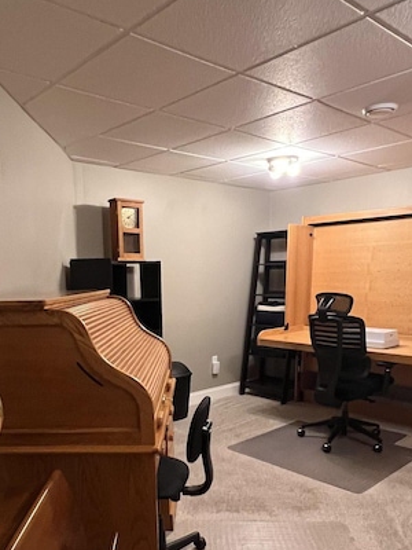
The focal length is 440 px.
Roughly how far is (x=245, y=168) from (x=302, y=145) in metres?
0.84

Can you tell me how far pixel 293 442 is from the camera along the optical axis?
360 centimetres

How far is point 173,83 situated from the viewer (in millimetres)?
2459

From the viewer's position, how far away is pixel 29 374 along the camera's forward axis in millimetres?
1514

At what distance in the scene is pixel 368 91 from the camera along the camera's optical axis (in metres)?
2.63

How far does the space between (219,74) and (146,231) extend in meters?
2.17

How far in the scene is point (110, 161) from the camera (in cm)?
398

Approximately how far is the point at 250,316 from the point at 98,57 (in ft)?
11.7

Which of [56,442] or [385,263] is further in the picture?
[385,263]

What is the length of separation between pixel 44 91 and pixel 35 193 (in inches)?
21.5

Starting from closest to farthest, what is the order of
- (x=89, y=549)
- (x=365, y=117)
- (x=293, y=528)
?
1. (x=89, y=549)
2. (x=293, y=528)
3. (x=365, y=117)

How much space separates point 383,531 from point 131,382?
182 cm

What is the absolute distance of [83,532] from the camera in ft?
3.96

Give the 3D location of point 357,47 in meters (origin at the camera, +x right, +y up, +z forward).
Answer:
(0.61, 0.87, 2.17)

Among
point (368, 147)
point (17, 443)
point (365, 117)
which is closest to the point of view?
point (17, 443)

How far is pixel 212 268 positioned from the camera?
498cm

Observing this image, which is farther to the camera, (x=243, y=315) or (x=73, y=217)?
(x=243, y=315)

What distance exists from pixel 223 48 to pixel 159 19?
0.34m

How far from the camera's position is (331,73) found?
2406 millimetres

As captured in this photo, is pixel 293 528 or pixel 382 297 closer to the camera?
pixel 293 528

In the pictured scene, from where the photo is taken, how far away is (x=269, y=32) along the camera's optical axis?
6.65 ft

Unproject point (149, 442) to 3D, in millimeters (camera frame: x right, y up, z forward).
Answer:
(-215, -628, 1508)

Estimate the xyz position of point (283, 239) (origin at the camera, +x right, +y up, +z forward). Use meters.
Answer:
(0.85, 0.28, 5.34)
